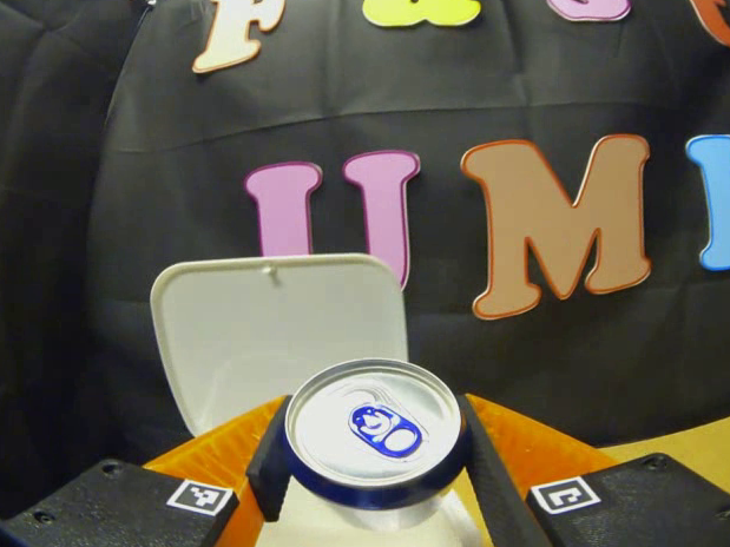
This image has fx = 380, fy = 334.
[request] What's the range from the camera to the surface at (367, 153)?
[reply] 563 mm.
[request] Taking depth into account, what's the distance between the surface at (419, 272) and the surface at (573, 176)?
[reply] 298 mm.
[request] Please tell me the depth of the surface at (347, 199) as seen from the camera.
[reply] 586 mm.
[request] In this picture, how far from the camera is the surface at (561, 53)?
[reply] 463 mm.
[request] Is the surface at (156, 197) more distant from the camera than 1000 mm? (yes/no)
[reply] No.
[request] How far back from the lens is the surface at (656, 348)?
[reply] 483 mm.
